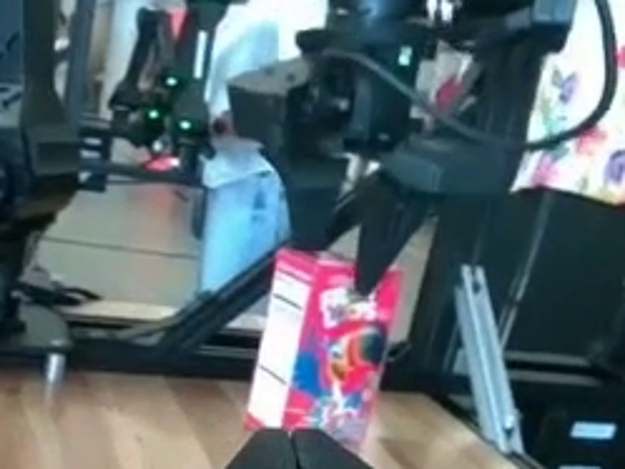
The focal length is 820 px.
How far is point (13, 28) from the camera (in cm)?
51.4
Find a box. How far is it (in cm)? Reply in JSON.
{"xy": [322, 347], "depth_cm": 50.7}
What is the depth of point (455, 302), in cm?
64.9
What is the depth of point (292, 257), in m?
0.510
